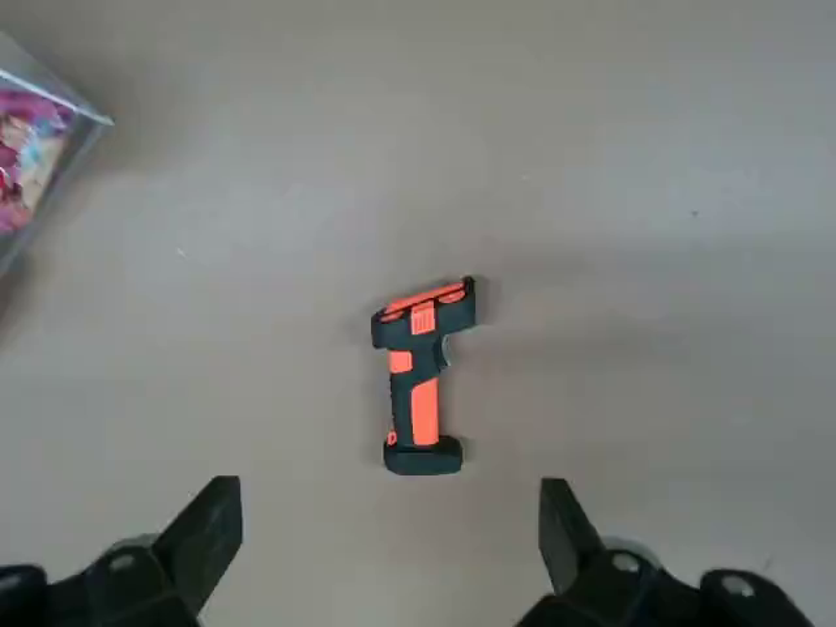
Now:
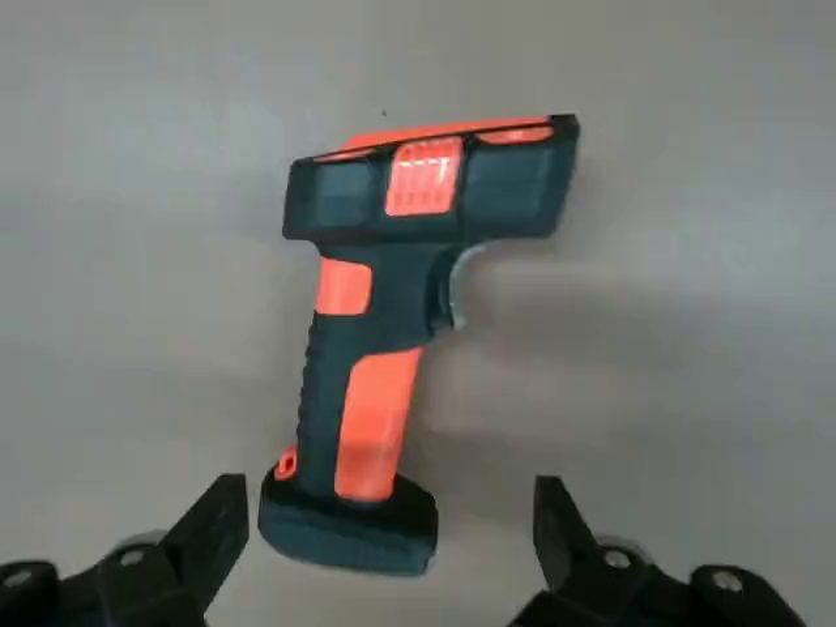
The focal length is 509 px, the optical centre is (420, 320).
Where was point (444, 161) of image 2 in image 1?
[429, 311]
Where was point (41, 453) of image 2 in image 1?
[276, 454]
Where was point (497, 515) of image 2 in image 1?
[486, 437]
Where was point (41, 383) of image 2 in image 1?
[271, 422]
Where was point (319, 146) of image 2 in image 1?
[372, 295]
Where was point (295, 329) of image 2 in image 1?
[379, 377]
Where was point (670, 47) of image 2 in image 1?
[511, 221]
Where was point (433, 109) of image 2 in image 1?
[417, 269]
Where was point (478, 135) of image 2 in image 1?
[438, 298]
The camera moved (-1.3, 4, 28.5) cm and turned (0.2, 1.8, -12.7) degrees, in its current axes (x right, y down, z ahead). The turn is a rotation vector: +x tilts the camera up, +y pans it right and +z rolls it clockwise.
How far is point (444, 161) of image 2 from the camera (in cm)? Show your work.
In image 1: (429, 311)
Lens distortion: small
Corrected for the turn = (429, 311) rotated by (-0.2, -1.8, 12.7) degrees = (415, 313)
Shift in y = 313 - 161 = 152 px
Pixels from centre = 313 - 320 = -7 px
Depth = (focal length × move down - pixels from centre × move ahead) / shift = (509 × 4 - (-7) × 28.5) / 152 = (2036 - (-199.5)) / 152 = 2235.5 / 152 = 14.7 cm
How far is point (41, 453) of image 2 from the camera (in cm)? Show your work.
In image 1: (276, 454)
Lens distortion: small
Corrected for the turn = (276, 454) rotated by (-0.2, -1.8, 12.7) degrees = (232, 420)
Shift in x = 232 - 41 = 191 px
Pixels from centre = 232 - 420 = -188 px
Depth = (focal length × move right - pixels from centre × move ahead) / shift = (509 × (-1.3) - (-188) × 28.5) / 191 = (-661.7 - (-5358)) / 191 = 4696.3 / 191 = 24.6 cm
